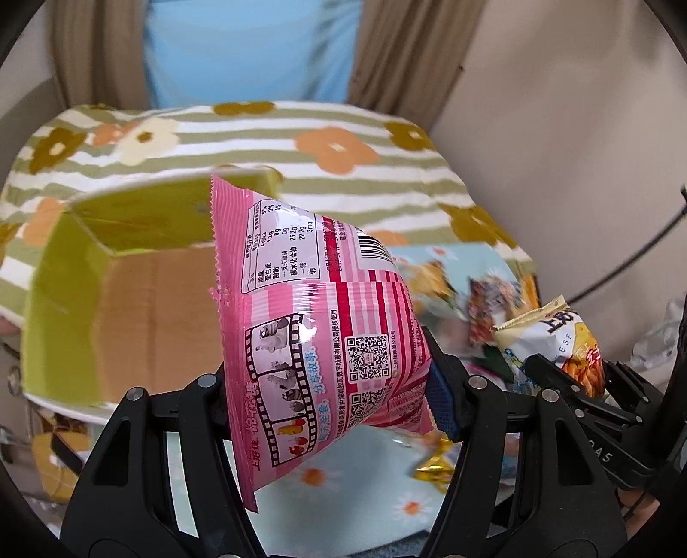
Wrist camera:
What's the camera's distance to the spot at (522, 266) (centimetres)? No need to be exact. Reply in plain English. The camera is separated from the spot at (522, 266) by 69 centimetres.
Ranking the spot at (498, 333) and the spot at (408, 405) by distance from the camera, which comes out farther? Reply in plain English. Of the spot at (498, 333) and the spot at (408, 405), the more distant from the viewpoint is the spot at (498, 333).
What's the range from the camera to the spot at (210, 405) (centimetres)? No need to be exact. Reply in plain English. The spot at (210, 405) is at a depth of 7 centimetres.
